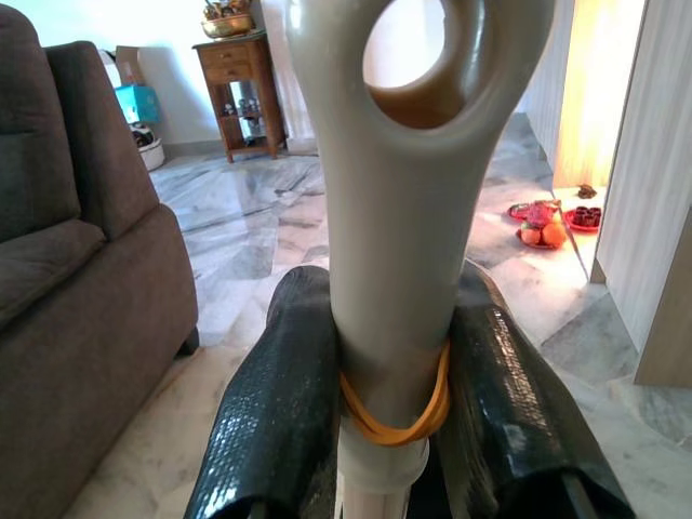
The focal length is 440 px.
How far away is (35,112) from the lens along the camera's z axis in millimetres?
812

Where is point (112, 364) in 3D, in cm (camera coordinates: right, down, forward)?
(-49.1, 22.2, 91.2)

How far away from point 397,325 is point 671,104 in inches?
41.09

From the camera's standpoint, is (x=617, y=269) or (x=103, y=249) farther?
(x=617, y=269)

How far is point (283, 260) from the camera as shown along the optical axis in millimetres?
1676

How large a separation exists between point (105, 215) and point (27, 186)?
0.465ft

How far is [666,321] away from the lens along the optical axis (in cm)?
88.6

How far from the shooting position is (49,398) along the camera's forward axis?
2.640 feet

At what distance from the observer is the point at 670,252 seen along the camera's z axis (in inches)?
32.77

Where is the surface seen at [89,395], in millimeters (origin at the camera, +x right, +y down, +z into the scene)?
(-512, 270, 864)

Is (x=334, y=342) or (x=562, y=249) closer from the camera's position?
(x=334, y=342)

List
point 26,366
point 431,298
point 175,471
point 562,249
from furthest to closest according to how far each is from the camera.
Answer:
point 562,249, point 175,471, point 26,366, point 431,298

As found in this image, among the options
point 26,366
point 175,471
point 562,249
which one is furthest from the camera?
point 562,249

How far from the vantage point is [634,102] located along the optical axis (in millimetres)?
1032

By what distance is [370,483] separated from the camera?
0.097m

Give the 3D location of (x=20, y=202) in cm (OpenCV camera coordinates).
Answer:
(-61.7, -10.3, 82.3)

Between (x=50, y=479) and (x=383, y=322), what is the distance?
101.2 centimetres

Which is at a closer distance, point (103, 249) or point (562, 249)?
point (103, 249)

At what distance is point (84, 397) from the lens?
0.857 metres

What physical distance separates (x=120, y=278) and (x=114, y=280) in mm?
16

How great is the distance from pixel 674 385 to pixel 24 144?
4.603 feet

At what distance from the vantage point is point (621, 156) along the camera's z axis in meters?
1.104

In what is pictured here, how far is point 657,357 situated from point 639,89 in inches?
23.66
